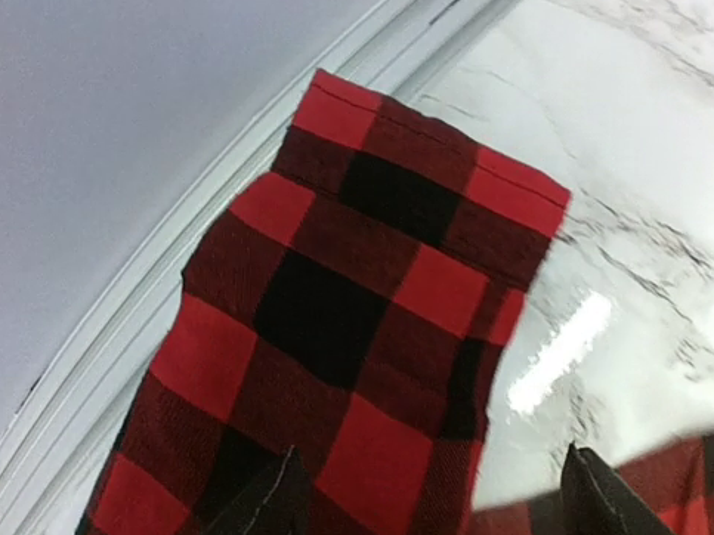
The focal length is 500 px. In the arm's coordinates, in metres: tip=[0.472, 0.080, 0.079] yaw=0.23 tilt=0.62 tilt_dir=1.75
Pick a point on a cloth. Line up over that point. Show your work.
Cloth: at (357, 285)
Where the gripper would land: (430, 413)
Offset right in the image ≈ -0.024 m
Offset up in the image ≈ 0.045 m
Image right, in the arm's axes = (cos(yaw), sin(yaw)) = (cos(0.23), sin(0.23)) = (0.974, 0.228)
Image up, in the arm's axes = (-sin(yaw), cos(yaw)) = (-0.228, 0.974)
Move = offset right × image right + offset up × image up = -0.024 × (0.974, 0.228) + 0.045 × (-0.228, 0.974) = (-0.034, 0.038) m
New position = tip + move = (0.472, 0.080) + (-0.034, 0.038) = (0.438, 0.118) m
Distance to move = √((-0.034)² + 0.038²) = 0.051 m
Already lined up (within 0.02 m)? 0.051 ≥ 0.02, so no
